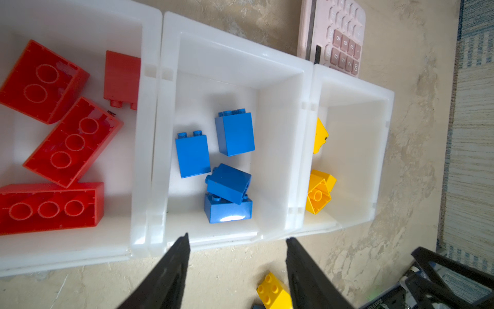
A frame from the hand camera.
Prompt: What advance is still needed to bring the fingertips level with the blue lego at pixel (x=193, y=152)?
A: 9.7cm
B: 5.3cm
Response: A

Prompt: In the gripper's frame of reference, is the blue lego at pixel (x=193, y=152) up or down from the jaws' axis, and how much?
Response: Up by 0.5cm

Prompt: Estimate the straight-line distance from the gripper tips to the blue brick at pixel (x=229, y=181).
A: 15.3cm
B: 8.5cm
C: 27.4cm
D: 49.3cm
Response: B

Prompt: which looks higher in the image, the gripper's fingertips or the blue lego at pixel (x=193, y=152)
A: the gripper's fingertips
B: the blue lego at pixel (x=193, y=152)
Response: B

